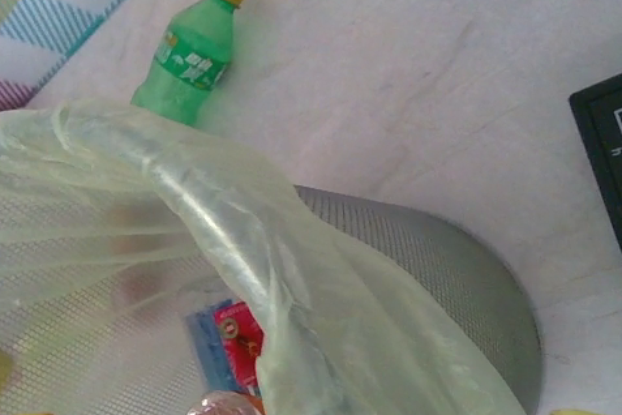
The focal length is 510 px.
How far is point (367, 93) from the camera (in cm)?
40.5
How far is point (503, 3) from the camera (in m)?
0.342
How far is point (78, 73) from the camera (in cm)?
64.6
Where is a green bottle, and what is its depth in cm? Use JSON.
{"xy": [192, 55], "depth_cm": 44.7}
